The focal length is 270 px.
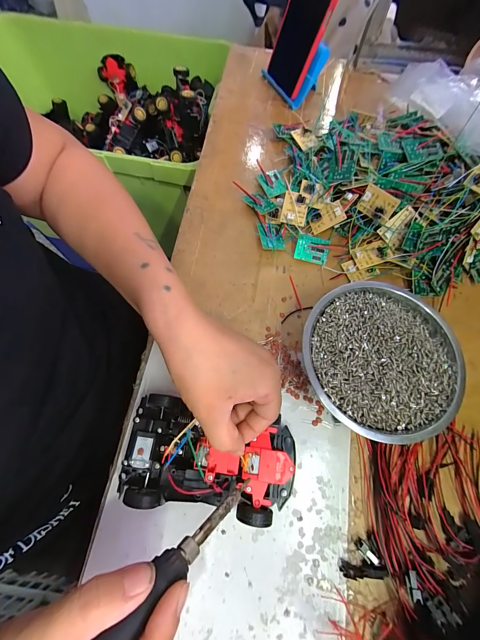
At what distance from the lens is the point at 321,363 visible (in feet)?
0.819

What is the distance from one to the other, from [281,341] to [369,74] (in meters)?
0.500

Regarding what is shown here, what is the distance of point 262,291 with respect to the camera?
313 mm

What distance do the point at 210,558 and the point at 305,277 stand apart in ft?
0.936

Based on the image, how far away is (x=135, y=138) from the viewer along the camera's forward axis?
1.748ft

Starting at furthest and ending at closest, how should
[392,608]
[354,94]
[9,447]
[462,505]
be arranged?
1. [354,94]
2. [462,505]
3. [392,608]
4. [9,447]

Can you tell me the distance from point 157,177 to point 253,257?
290mm

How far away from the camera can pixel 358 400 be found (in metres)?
0.232

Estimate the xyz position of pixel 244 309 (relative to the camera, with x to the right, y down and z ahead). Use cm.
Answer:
(0.5, -1.2, 30.3)

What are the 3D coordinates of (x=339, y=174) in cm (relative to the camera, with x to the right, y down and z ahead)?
(11.8, -17.2, 32.0)

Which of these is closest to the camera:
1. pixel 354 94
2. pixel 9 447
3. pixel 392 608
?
pixel 9 447

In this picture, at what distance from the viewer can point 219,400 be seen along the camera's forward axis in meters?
0.188

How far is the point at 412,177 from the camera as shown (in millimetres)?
299

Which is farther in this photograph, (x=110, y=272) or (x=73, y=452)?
(x=73, y=452)

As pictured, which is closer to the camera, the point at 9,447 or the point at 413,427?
the point at 9,447

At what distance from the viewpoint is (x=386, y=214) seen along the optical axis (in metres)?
0.298

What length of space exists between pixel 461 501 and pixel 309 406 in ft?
0.511

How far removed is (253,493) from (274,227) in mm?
283

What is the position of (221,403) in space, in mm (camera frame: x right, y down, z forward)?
(-13, 59, 189)

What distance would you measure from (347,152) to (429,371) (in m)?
0.257

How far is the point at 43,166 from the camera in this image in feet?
0.713

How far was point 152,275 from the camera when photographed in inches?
7.72

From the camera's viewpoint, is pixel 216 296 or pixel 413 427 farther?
pixel 216 296
